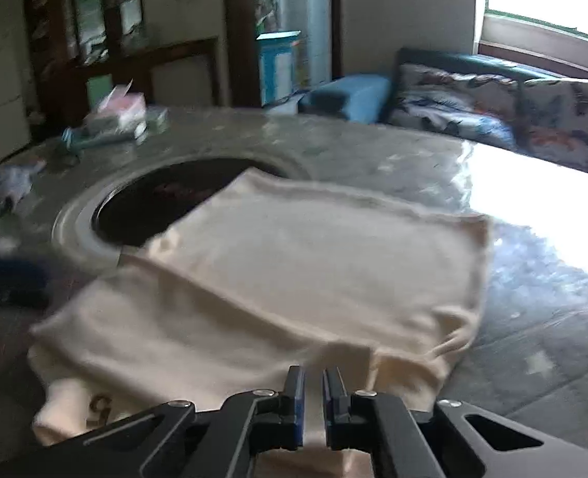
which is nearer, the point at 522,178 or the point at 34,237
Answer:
the point at 34,237
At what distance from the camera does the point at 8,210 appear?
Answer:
approximately 45.7 cm
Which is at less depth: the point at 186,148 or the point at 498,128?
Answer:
the point at 186,148
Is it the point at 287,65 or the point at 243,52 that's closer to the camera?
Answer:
the point at 243,52
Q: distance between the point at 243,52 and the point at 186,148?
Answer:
approximately 231.9 cm
